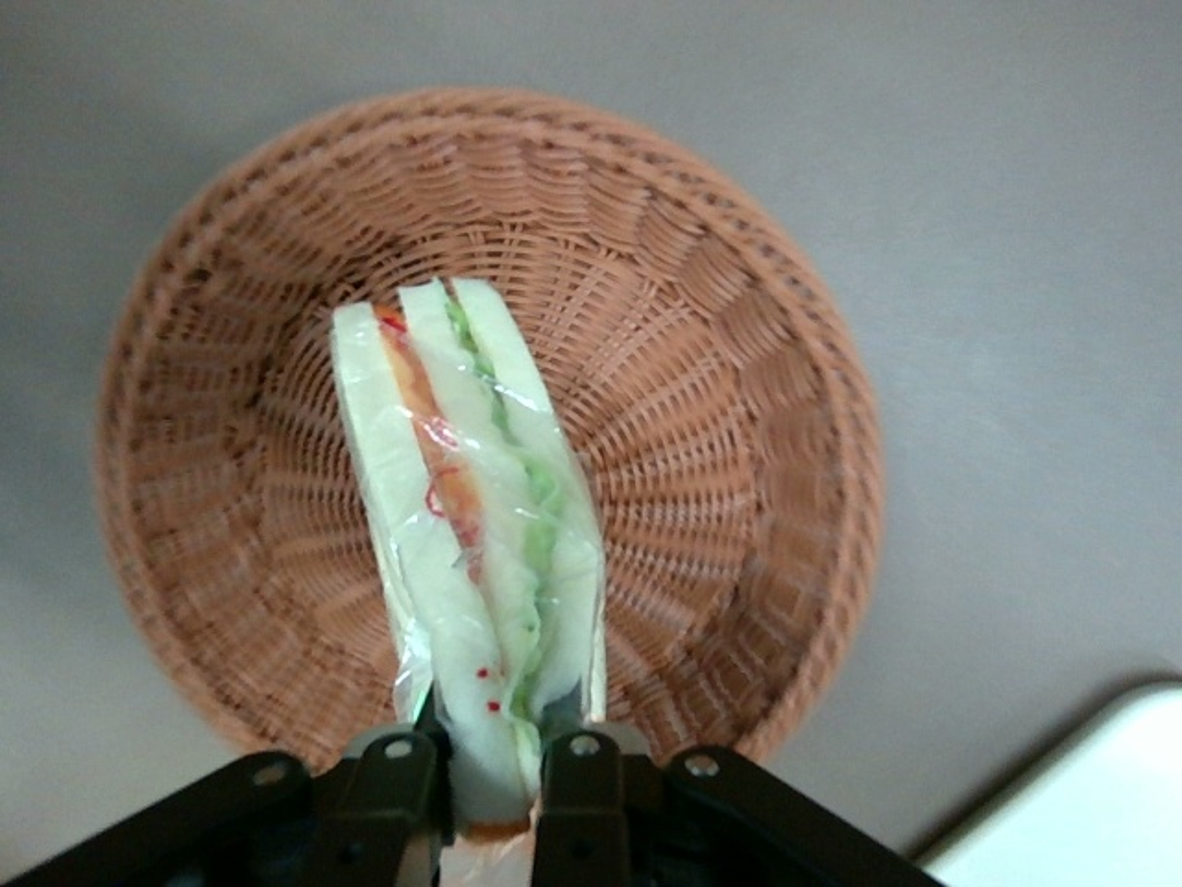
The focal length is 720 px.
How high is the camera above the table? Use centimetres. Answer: 29.9 centimetres
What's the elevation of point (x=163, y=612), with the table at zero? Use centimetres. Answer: 5.5 centimetres
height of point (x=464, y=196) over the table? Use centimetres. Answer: 2.5 centimetres
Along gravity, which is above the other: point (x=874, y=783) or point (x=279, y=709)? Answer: point (x=279, y=709)
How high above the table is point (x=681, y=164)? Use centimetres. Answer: 5.2 centimetres
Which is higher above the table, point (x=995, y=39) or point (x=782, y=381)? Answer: point (x=782, y=381)
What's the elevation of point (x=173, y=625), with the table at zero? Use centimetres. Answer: 5.5 centimetres
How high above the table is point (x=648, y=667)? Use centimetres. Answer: 1.7 centimetres
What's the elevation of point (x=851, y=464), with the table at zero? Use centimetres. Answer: 5.5 centimetres
